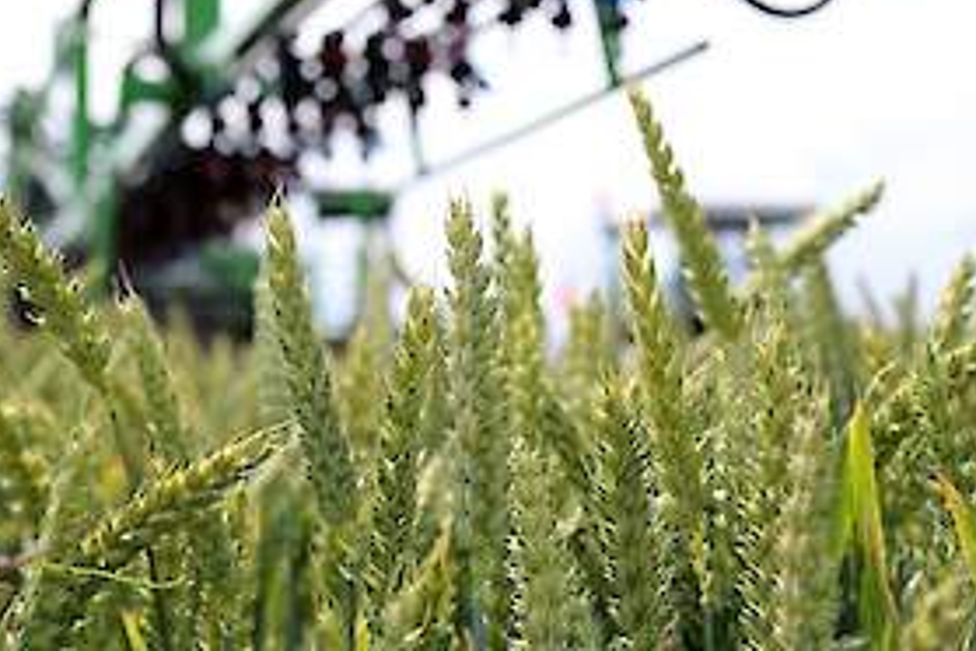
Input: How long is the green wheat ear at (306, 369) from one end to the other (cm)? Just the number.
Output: 9.0
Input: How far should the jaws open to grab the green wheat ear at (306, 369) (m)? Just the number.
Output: 0.012
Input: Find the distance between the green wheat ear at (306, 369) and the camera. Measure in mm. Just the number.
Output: 717
